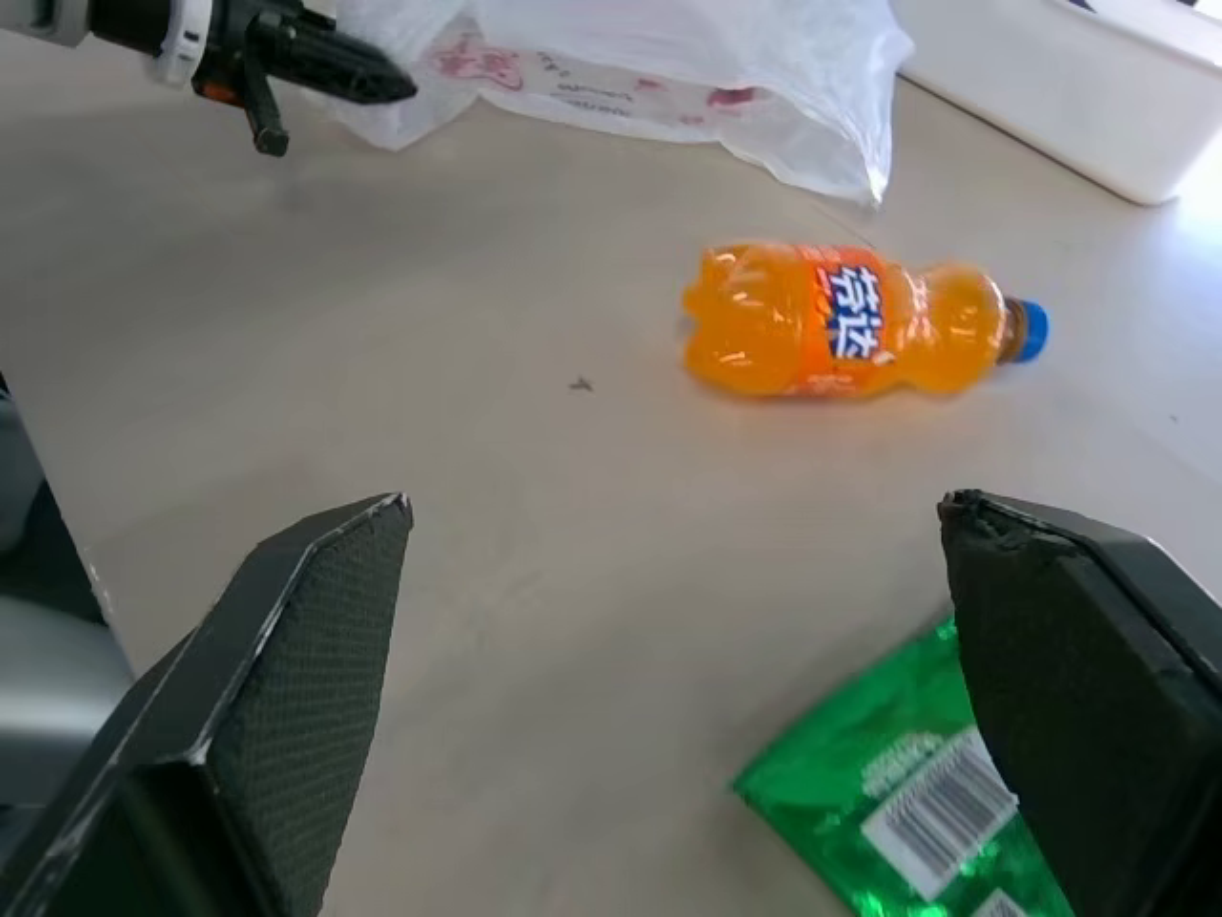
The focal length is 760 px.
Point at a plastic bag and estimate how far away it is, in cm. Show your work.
Position in the image: (783, 81)
Endpoints: (377, 45), (891, 102)
Size in pixels = sqrt((891 - 377)^2 + (102 - 45)^2) = 517 px
True size ≈ 26.8 cm
Distance = focal length * true size / size in pixels = 760 * 26.8 / 517 = 39.4 cm
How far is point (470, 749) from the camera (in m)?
0.197
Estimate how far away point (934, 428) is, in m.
0.316
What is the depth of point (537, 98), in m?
0.437
